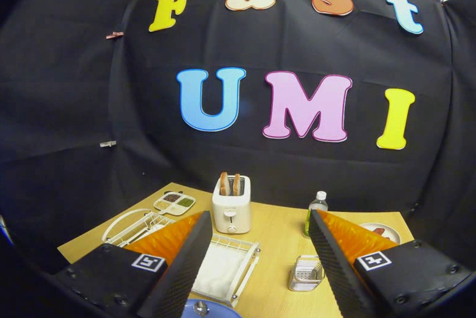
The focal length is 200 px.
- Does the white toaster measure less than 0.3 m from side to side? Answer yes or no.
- Yes
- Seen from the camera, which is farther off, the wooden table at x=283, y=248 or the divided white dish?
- The divided white dish lies farther out.
